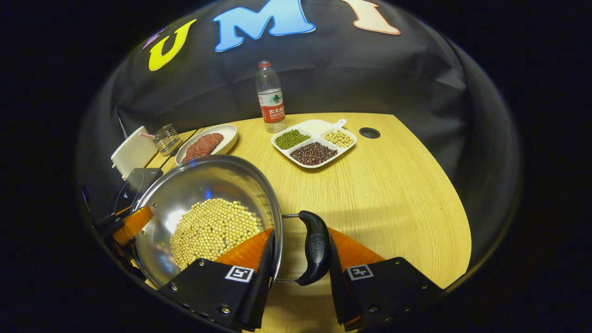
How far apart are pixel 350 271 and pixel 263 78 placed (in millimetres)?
397

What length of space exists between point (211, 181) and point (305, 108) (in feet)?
1.229

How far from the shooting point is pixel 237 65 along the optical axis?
338 mm

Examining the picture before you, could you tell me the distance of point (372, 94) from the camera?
0.370m

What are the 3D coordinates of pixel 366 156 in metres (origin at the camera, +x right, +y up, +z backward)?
(0.137, 0.032, -0.270)

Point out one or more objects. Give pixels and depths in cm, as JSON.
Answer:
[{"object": "counter", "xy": [393, 185], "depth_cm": 20.9}]

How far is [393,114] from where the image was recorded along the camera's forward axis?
1.323ft

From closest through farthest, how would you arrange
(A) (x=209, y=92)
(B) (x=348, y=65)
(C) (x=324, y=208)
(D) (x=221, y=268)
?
(D) (x=221, y=268), (C) (x=324, y=208), (B) (x=348, y=65), (A) (x=209, y=92)

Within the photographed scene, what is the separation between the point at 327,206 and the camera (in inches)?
7.97

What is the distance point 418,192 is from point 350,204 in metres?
0.132

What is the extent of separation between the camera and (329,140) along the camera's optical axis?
301 millimetres

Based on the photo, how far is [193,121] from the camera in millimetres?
492

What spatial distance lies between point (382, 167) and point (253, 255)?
25.6 cm

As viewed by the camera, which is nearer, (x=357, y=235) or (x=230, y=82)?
(x=357, y=235)

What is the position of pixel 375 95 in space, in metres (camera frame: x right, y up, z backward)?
(0.254, 0.271, -0.372)

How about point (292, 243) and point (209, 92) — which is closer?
point (292, 243)

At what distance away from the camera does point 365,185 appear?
0.720ft

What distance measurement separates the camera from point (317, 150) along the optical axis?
11.12 inches
